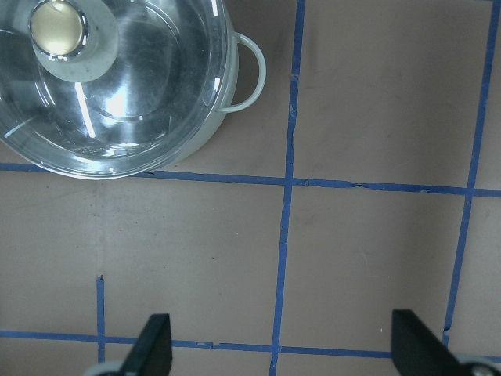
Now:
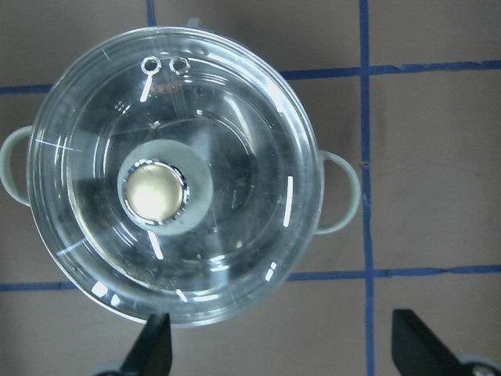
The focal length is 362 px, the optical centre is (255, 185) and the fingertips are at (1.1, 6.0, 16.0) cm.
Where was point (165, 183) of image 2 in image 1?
[68, 20]
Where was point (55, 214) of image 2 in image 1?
out of view
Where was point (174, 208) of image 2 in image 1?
[74, 46]
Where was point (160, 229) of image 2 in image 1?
[67, 74]
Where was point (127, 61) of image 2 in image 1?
out of view
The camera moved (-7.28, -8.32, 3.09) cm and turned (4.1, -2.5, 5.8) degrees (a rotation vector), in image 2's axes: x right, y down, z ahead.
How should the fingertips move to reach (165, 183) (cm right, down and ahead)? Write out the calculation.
Same point in image 1: (68, 20)
Lens distortion: small
With the camera's turn undone = (68, 20) rotated by (-4.1, 2.5, -5.8) degrees = (79, 71)
Disparity in y = 71 - 183 = -112 px
Pixels from centre = 71 - 185 = -114 px
Depth = (focal length * move down - pixels from centre * move ahead) / disparity = (362 * (-8.32) - (-114) * 3.09) / (-112) = (-3011.84 - (-352.26)) / (-112) = -2659.58 / (-112) = 23.7 cm
Right of the camera = (x - centre x) * depth / focal length = (165 - 255) * 23.7 / 362 = -5.9 cm
Down from the camera = (y - centre y) * depth / focal length = (183 - 185) * 23.7 / 362 = -0.1 cm
Offset = (right, down, depth) - fingertips = (-5.9, -0.1, 23.7) - (1.1, 6.0, 16.0) = (-7.0, -6.1, 7.7) cm
Would the fingertips close on that exact spot? no
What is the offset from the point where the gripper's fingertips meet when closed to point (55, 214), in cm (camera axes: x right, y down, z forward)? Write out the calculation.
Same point in image 1: out of view, so can't triangulate
Depth by eye: about 30.4 cm
Right of the camera = (x - centre x) * depth / focal length = (55 - 255) * 30.4 / 362 = -16.8 cm
Down from the camera = (y - centre y) * depth / focal length = (214 - 185) * 30.4 / 362 = 2.4 cm
Offset = (right, down, depth) - fingertips = (-16.8, 2.4, 30.4) - (1.1, 6.0, 16.0) = (-17.9, -3.6, 14.4) cm
Would the fingertips close on that exact spot? no
